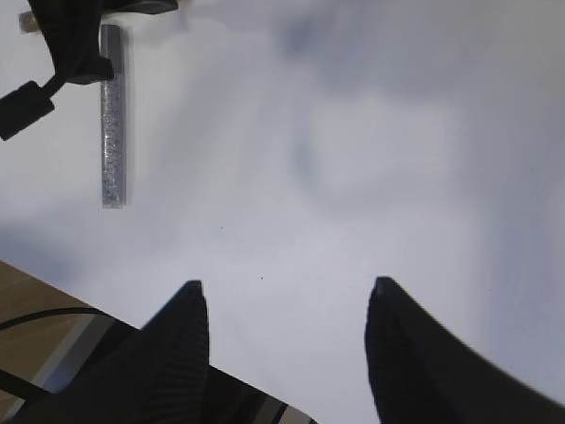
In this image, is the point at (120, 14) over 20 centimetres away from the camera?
Yes.

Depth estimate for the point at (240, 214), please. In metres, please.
Around 0.339 metres.

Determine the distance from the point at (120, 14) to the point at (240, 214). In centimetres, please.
16.6 centimetres or so.

